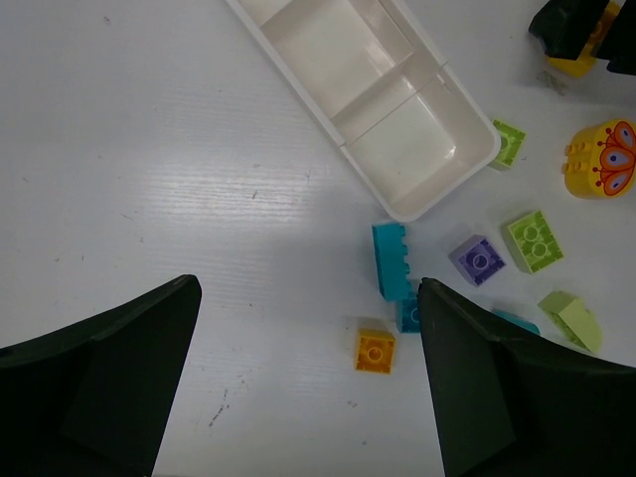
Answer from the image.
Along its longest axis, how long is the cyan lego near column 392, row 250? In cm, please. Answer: Roughly 6.4 cm.
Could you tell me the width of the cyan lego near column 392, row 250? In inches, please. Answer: Roughly 0.9 in.
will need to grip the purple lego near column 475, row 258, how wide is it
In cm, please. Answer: It measures about 3.5 cm.
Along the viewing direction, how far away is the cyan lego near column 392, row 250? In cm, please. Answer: I'd estimate 31.7 cm.
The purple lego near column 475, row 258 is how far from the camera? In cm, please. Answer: 32.9 cm, roughly.
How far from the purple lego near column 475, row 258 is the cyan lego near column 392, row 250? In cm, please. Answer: Roughly 7.4 cm in a straight line.
